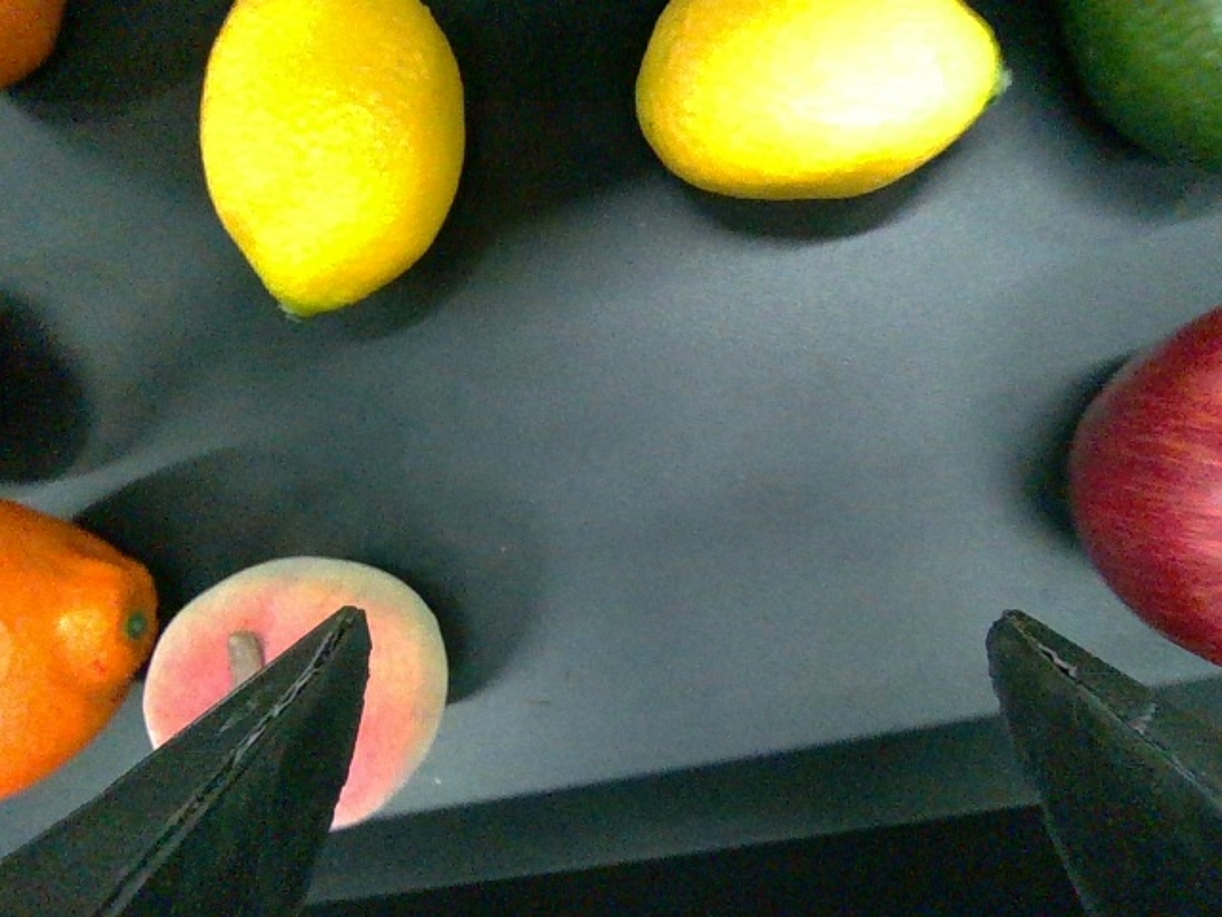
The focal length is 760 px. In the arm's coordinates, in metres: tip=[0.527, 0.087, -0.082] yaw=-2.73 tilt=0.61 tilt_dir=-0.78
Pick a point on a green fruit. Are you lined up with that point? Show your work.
Green fruit: at (1146, 65)
Going straight down, the gripper lands at: (739, 561)
Error right in the picture ≈ 0.086 m
Error up in the picture ≈ 0.111 m
Picture right, in the arm's axes = (cos(yaw), sin(yaw)) = (cos(-2.73), sin(-2.73)) = (-0.916, -0.400)
Picture up, in the arm's axes = (-sin(yaw), cos(yaw)) = (0.400, -0.916)
Move = error right * picture right + error up * picture up = 0.086 * (-0.916, -0.400) + 0.111 * (0.400, -0.916) = (-0.034, -0.136) m
Goal = tip + move = (0.527, 0.087) + (-0.034, -0.136) = (0.493, -0.049) m
Length of the move = sqrt((-0.034)^2 + (-0.136)^2) = 0.140 m
Lined up (within 0.02 m)? 0.140 >= 0.02, so no
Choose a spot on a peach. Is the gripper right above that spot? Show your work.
Peach: at (390, 684)
Going straight down, the gripper lands at: (739, 561)
Error right in the picture ≈ -0.092 m
Error up in the picture ≈ -0.035 m
Picture right, in the arm's axes = (cos(yaw), sin(yaw)) = (cos(-2.73), sin(-2.73)) = (-0.916, -0.400)
Picture up, in the arm's axes = (-sin(yaw), cos(yaw)) = (0.400, -0.916)
Move = error right * picture right + error up * picture up = -0.092 * (-0.916, -0.400) + (-0.035) * (0.400, -0.916) = (0.070, 0.069) m
Goal = tip + move = (0.527, 0.087) + (0.070, 0.069) = (0.597, 0.156) m
Length of the move = sqrt(0.070^2 + 0.069^2) = 0.098 m
Lined up (within 0.02 m)? 0.098 >= 0.02, so no
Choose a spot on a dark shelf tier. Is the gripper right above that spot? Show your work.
Dark shelf tier: at (726, 480)
Going straight down, the gripper lands at: (739, 561)
Error right in the picture ≈ -0.004 m
Error up in the picture ≈ 0.023 m
Picture right, in the arm's axes = (cos(yaw), sin(yaw)) = (cos(-2.73), sin(-2.73)) = (-0.916, -0.400)
Picture up, in the arm's axes = (-sin(yaw), cos(yaw)) = (0.400, -0.916)
Move = error right * picture right + error up * picture up = -0.004 * (-0.916, -0.400) + 0.023 * (0.400, -0.916) = (0.013, -0.019) m
Goal = tip + move = (0.527, 0.087) + (0.013, -0.019) = (0.540, 0.068) m
Length of the move = sqrt(0.013^2 + (-0.019)^2) = 0.023 m
Lined up (within 0.02 m)? 0.023 >= 0.02, so no
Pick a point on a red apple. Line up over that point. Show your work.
Red apple: at (1156, 488)
Going straight down, the gripper lands at: (739, 561)
Error right in the picture ≈ 0.085 m
Error up in the picture ≈ 0.022 m
Picture right, in the arm's axes = (cos(yaw), sin(yaw)) = (cos(-2.73), sin(-2.73)) = (-0.916, -0.400)
Picture up, in the arm's axes = (-sin(yaw), cos(yaw)) = (0.400, -0.916)
Move = error right * picture right + error up * picture up = 0.085 * (-0.916, -0.400) + 0.022 * (0.400, -0.916) = (-0.069, -0.054) m
Goal = tip + move = (0.527, 0.087) + (-0.069, -0.054) = (0.458, 0.033) m
Length of the move = sqrt((-0.069)^2 + (-0.054)^2) = 0.088 m
Lined up before the move (within 0.02 m)? 0.088 >= 0.02, so no
